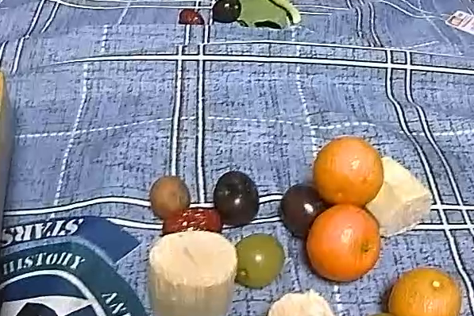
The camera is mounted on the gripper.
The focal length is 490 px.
Query: If a line-scan sensor read this frame column by column starting from the left edge, which would it capture first, the dark fruit at <237, 200> or the orange at <343, 240>?
A) the dark fruit B) the orange
Result: A
Query: In pixel coordinates, is x of the small brown round fruit at <171, 197> minus x of the orange at <343, 240> positive or negative?
A) positive B) negative
Result: B
